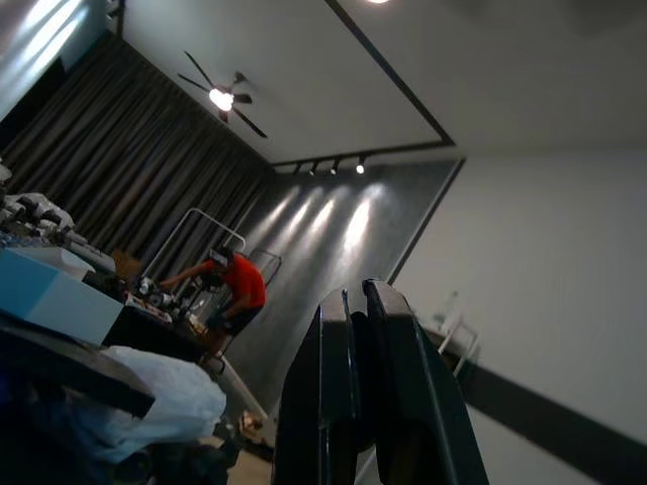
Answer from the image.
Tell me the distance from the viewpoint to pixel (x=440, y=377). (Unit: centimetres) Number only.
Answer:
7.0
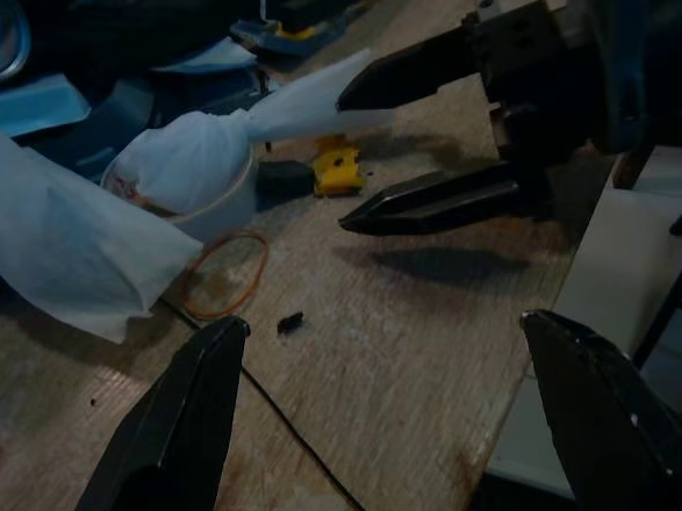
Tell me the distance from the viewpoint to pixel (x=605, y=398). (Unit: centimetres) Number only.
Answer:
7.7
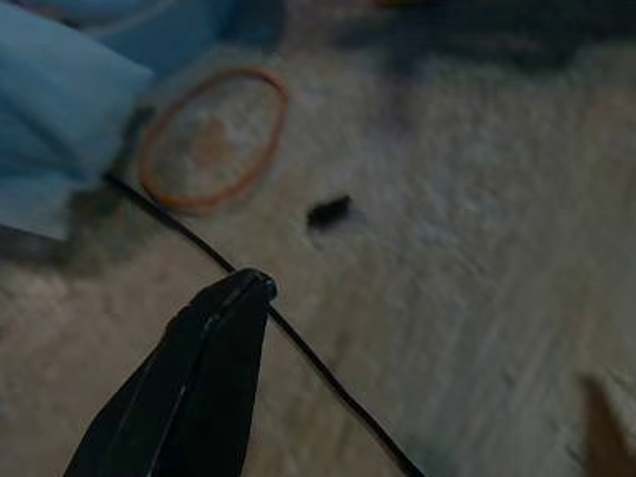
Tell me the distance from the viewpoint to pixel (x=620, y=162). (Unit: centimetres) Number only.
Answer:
16.7
